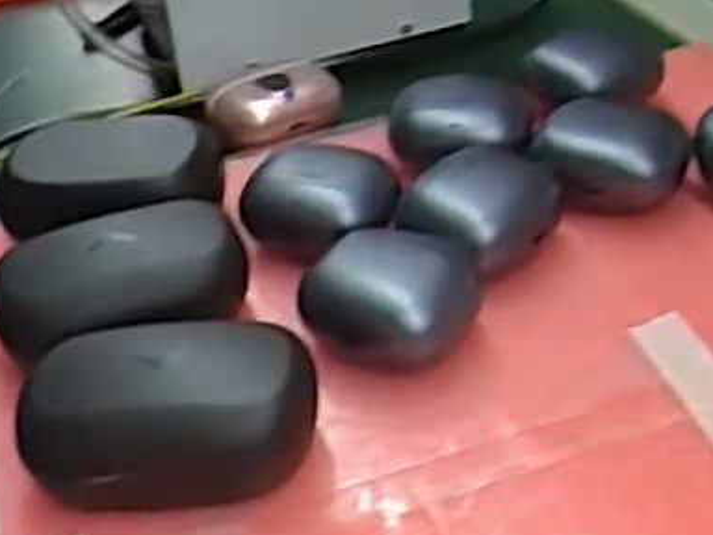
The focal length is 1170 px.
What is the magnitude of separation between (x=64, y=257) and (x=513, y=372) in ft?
0.507

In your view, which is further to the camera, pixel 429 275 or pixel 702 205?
pixel 702 205

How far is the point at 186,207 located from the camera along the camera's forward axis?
1.348 feet

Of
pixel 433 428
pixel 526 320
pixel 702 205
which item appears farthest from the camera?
pixel 702 205

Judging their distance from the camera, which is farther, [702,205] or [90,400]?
[702,205]

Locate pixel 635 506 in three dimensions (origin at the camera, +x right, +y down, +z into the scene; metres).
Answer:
(0.077, 0.066, 0.329)

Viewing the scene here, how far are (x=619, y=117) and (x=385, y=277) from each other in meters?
0.128

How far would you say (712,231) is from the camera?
0.430 m

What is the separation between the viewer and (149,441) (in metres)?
0.335

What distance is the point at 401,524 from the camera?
1.089 ft

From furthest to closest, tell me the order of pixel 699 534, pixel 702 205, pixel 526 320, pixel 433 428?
pixel 702 205 → pixel 526 320 → pixel 433 428 → pixel 699 534

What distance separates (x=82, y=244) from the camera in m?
0.399

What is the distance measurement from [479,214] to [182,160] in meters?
0.114

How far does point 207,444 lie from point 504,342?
0.109 m

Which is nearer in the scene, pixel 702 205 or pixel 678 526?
pixel 678 526

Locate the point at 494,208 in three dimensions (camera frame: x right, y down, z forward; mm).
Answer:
(48, -21, 409)

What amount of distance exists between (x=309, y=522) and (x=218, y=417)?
40 millimetres

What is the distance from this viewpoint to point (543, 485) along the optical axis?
340 mm

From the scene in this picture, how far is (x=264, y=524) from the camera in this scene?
335 mm

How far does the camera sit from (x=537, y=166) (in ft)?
1.410

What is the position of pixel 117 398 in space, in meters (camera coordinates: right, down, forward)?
(-0.068, 0.037, 0.334)

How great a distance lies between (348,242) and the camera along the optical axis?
39.7cm
